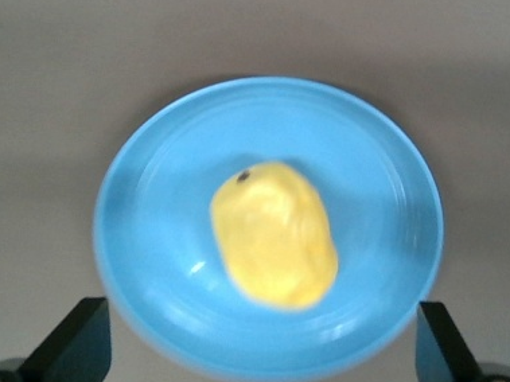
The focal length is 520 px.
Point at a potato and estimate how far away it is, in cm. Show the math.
Location: (272, 233)
Endpoints: (222, 257), (328, 220)
Size in pixels = √((328 - 222)² + (257 - 220)²) = 112 px
Physical size ≈ 5.9 cm
Depth = focal length × physical size / size in pixels = 520 × 5.9 / 112 = 27.4 cm
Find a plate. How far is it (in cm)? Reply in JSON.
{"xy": [151, 202], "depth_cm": 29.9}
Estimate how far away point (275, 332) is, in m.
0.33
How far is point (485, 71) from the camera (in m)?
0.29
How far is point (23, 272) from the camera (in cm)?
32.0
